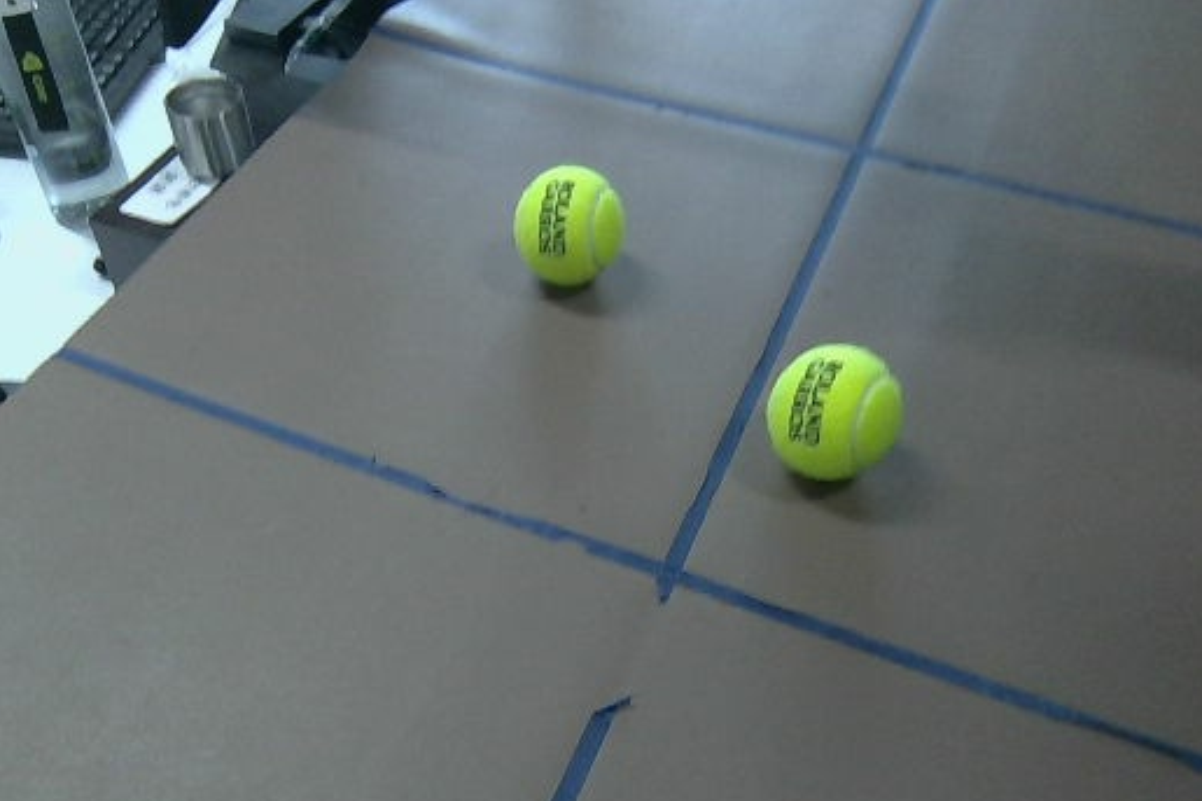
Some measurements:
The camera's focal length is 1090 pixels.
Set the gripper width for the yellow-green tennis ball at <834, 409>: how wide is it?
6.9 centimetres

